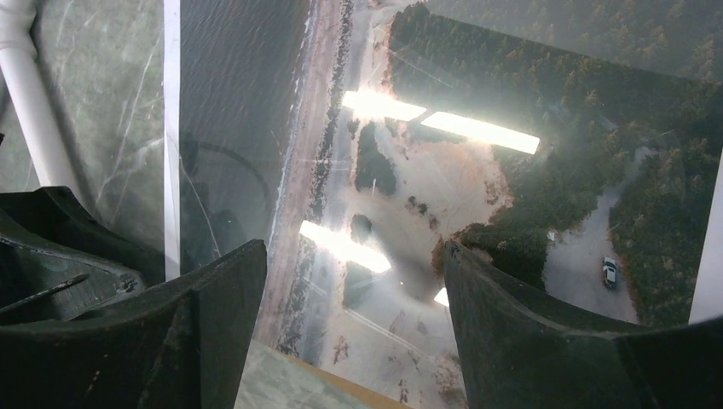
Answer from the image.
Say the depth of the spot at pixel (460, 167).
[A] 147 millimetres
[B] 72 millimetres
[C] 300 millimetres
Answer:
[A]
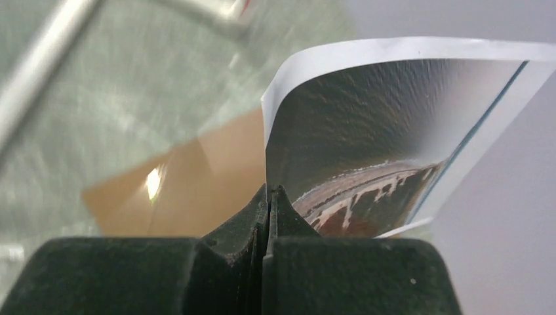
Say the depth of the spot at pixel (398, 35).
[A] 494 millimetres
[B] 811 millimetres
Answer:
[A]
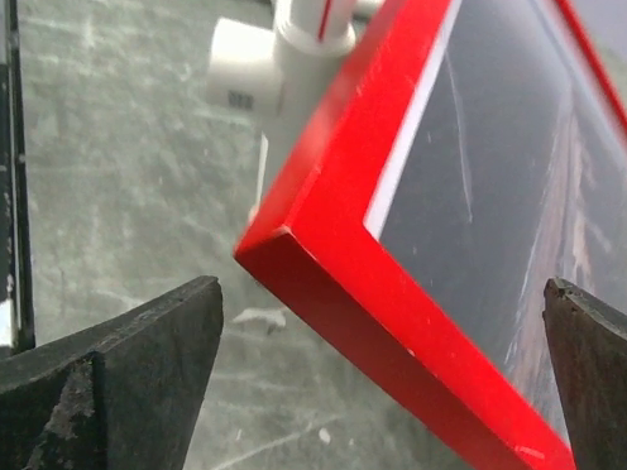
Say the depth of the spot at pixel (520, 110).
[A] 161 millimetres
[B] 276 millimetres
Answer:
[B]
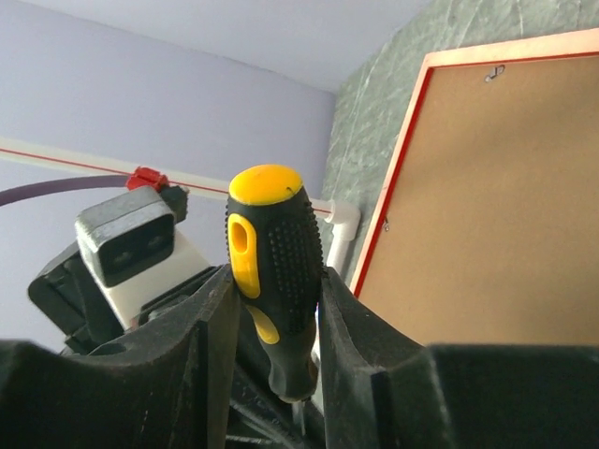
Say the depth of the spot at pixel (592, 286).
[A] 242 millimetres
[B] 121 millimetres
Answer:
[A]
